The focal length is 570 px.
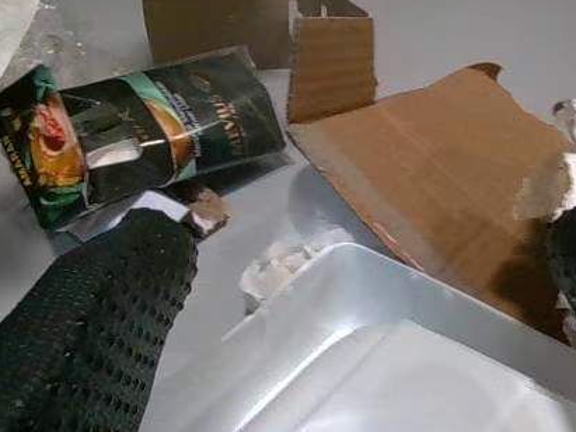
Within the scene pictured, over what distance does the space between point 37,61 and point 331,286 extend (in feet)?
0.689

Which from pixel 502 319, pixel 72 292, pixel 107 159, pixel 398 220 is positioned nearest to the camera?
pixel 72 292

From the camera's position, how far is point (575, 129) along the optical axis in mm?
140

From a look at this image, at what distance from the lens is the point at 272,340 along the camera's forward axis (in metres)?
0.129

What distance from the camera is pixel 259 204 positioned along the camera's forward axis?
0.209 meters

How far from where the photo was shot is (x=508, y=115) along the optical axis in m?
0.222

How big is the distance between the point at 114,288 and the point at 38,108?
13.8cm

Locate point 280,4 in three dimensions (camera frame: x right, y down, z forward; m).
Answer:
(-0.004, -0.114, 0.300)

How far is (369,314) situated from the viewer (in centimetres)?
13.8

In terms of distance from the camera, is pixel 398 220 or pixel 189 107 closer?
pixel 398 220

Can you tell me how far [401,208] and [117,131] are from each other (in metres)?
0.101

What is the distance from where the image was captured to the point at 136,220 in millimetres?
91

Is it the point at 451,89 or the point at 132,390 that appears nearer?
the point at 132,390

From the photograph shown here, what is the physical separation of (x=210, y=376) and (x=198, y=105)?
0.118m

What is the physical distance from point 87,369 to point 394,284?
83mm

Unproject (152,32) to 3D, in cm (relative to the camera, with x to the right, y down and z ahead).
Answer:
(-7.1, -9.5, 29.4)

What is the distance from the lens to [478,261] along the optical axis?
0.145 metres

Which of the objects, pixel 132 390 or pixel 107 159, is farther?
pixel 107 159

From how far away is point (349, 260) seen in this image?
14.2cm

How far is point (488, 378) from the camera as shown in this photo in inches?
4.15

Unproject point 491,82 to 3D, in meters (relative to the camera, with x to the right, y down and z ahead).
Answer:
(0.090, -0.060, 0.242)

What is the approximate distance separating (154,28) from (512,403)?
258 millimetres

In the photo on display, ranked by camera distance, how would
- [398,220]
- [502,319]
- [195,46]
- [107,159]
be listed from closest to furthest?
1. [502,319]
2. [398,220]
3. [107,159]
4. [195,46]
